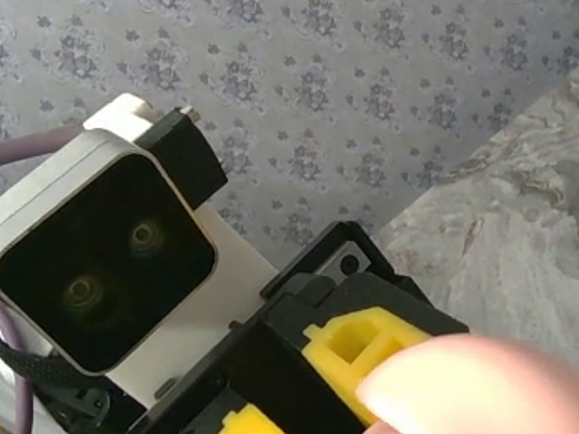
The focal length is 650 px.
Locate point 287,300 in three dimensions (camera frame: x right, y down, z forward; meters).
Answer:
(-0.001, 0.021, 0.168)

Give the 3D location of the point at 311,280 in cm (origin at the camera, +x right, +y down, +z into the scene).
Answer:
(0.6, 1.6, 16.8)

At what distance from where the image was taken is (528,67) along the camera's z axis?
808 mm

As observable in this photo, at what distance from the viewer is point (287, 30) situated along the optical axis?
0.711m

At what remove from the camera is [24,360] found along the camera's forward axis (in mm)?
222

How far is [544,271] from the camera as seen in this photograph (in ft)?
1.860

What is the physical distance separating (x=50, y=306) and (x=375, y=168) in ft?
2.270

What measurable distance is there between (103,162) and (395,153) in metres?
0.694

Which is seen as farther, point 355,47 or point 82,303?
point 355,47

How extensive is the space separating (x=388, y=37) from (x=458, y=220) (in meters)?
0.229

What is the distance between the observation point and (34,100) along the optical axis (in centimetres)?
67.3

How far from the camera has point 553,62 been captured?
2.670 feet

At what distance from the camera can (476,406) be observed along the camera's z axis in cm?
8.8

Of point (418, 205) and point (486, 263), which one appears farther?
point (418, 205)

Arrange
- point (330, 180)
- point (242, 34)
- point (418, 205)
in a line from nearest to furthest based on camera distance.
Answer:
point (242, 34)
point (418, 205)
point (330, 180)

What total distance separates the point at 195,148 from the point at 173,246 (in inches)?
1.02

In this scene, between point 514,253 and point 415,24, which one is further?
point 415,24

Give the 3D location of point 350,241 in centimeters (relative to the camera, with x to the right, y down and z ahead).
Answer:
(1.8, 0.7, 19.1)

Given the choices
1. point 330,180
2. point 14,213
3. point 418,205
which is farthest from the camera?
point 330,180

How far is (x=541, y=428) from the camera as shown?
82mm

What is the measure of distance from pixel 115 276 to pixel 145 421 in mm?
41

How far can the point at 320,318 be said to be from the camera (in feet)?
0.513

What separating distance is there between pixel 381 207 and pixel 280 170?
14.7 centimetres
